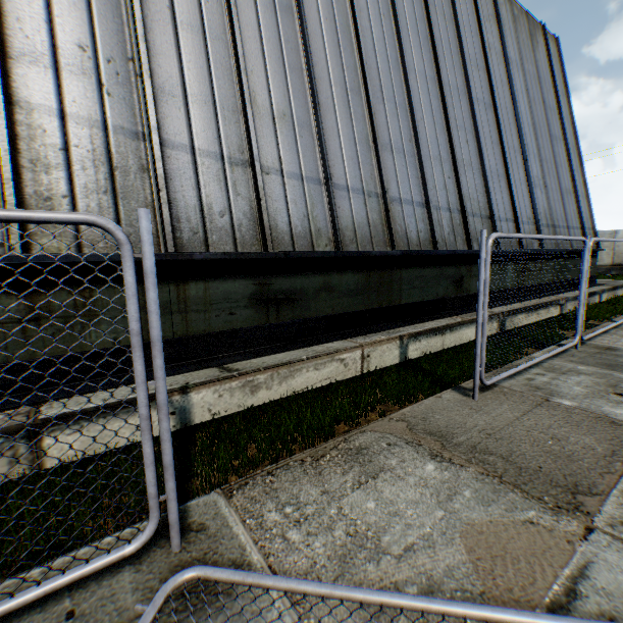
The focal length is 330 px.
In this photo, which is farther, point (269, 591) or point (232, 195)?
point (232, 195)

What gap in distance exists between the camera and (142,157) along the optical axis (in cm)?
426

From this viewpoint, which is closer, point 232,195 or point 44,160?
point 44,160

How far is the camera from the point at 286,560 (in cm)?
213

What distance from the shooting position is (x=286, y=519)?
246 centimetres

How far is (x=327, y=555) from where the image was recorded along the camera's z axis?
7.07ft

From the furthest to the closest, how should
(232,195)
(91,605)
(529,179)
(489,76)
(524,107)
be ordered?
(524,107), (529,179), (489,76), (232,195), (91,605)

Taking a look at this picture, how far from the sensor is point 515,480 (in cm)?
278

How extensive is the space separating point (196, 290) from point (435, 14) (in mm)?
10235

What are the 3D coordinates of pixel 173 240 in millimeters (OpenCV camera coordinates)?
(-1836, -958, 4371)

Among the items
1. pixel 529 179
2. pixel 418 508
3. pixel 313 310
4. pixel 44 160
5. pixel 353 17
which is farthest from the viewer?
pixel 529 179

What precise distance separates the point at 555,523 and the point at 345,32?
8585 millimetres

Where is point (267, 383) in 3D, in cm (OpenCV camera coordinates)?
(-59, 97, 444)

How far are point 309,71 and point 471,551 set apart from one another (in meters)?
7.17

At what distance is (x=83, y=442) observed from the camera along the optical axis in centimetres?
331

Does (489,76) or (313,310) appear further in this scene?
(489,76)

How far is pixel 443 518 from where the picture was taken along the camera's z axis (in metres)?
2.41

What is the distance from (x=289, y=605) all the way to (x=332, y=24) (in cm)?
879

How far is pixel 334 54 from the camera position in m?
6.44

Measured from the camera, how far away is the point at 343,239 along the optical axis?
19.7 feet

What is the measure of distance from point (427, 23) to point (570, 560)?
11.3 meters

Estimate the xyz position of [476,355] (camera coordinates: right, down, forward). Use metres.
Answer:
(2.15, 0.57, 4.22)

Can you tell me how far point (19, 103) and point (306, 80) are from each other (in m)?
4.37
